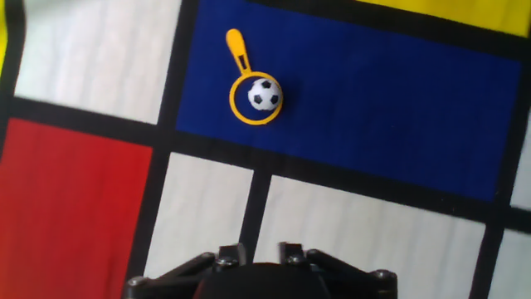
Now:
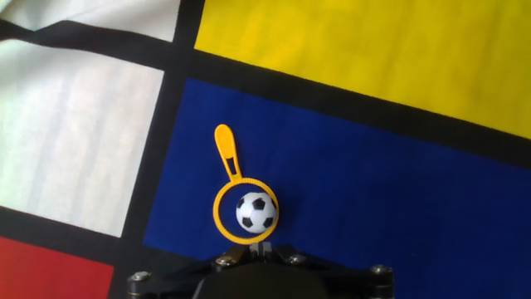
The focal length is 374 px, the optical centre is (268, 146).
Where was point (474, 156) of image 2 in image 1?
[439, 44]
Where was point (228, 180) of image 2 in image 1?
[240, 74]
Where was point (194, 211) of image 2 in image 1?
[214, 100]
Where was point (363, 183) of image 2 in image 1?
[350, 71]
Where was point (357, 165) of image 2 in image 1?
[344, 56]
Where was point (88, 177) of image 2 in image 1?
[127, 77]
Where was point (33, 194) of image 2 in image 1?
[84, 92]
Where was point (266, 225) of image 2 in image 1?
[273, 101]
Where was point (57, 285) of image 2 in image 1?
[107, 165]
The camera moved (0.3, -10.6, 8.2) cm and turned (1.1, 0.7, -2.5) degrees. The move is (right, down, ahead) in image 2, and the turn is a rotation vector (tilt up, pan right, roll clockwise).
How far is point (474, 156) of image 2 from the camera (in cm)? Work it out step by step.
Same point in image 1: (439, 44)
Lens distortion: small
With the camera's turn undone = (439, 44) rotated by (-1.1, -0.7, 2.5) degrees = (437, 60)
Disparity in y = 60 − 156 = -96 px
Pixels from centre = 60 − 146 = -86 px
Depth = (focal length × move down − pixels from centre × move ahead) / disparity = (374 × (-10.6) − (-86) × 8.2) / (-96) = (-3964.4 − (-705.2)) / (-96) = -3259.2 / (-96) = 33.9 cm
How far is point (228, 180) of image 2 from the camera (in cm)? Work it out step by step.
Same point in image 1: (240, 74)
Lens distortion: small
With the camera's turn undone = (240, 74) rotated by (-1.1, -0.7, 2.5) degrees = (239, 80)
Disparity in y = 80 − 180 = -100 px
Pixels from centre = 80 − 146 = -66 px
Depth = (focal length × move down − pixels from centre × move ahead) / disparity = (374 × (-10.6) − (-66) × 8.2) / (-100) = (-3964.4 − (-541.2)) / (-100) = -3423.2 / (-100) = 34.2 cm
